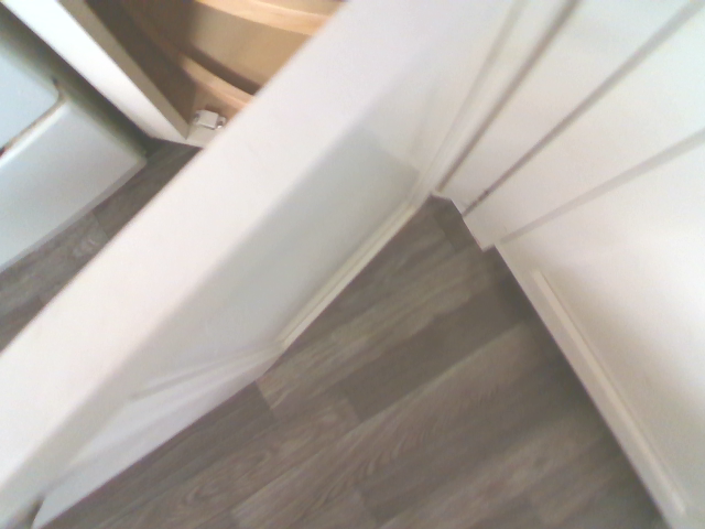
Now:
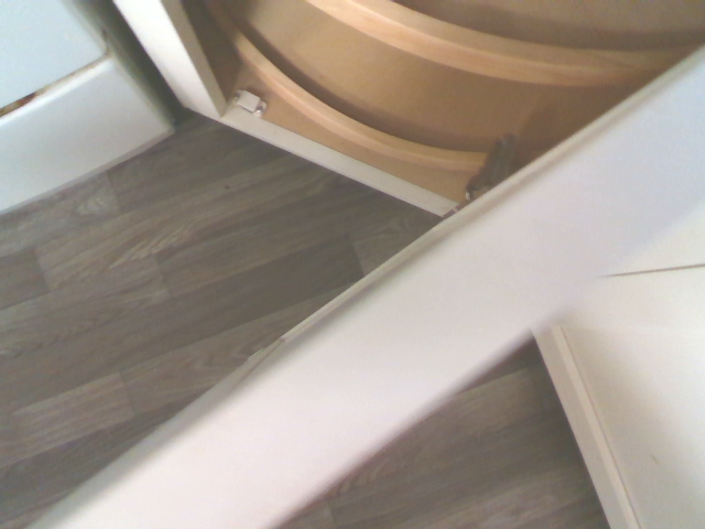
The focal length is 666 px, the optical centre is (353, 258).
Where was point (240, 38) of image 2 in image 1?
[187, 61]
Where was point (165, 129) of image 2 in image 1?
[136, 161]
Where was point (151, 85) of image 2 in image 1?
[114, 122]
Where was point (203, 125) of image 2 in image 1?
[173, 151]
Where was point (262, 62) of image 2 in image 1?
[212, 79]
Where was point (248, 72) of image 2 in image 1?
[202, 92]
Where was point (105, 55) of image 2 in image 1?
[59, 101]
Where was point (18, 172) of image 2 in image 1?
[6, 225]
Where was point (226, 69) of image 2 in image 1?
[182, 95]
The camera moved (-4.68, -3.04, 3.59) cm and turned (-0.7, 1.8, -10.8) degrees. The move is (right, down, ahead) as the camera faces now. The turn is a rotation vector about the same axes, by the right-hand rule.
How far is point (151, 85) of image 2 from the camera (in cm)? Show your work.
Match in image 1: (114, 122)
Lens distortion: small
With the camera's turn undone = (114, 122) rotated by (0.7, -1.8, 10.8) degrees = (121, 67)
Parallax in x = 121 − 151 = -30 px
Pixels from centre = 121 − 353 = -232 px
Depth = (focal length × move right − pixels from centre × move ahead) ÷ parallax = (666 × (-4.68) − (-232) × 3.59) ÷ (-30) = (-3116.88 − (-832.88)) ÷ (-30) = -2284 ÷ (-30) = 76.1 cm
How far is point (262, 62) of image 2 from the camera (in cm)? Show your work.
Match in image 1: (212, 79)
Lens distortion: small
With the camera's turn undone = (212, 79) rotated by (0.7, -1.8, 10.8) degrees = (227, 44)
Parallax in x = 227 − 262 = -35 px
Pixels from centre = 227 − 353 = -126 px
Depth = (focal length × move right − pixels from centre × move ahead) ÷ parallax = (666 × (-4.68) − (-126) × 3.59) ÷ (-35) = (-3116.88 − (-452.34)) ÷ (-35) = -2664.54 ÷ (-35) = 76.1 cm
